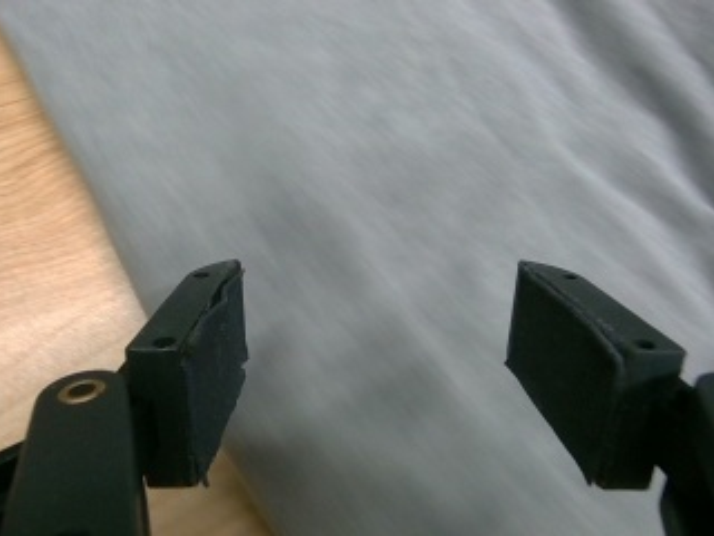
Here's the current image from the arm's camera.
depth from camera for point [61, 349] Depth: 0.121 m.
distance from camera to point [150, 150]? Looks like 0.144 m.
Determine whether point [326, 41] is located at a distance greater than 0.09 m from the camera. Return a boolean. True
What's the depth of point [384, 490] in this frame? The depth is 0.115 m.
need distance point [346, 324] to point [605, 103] ~0.145 m
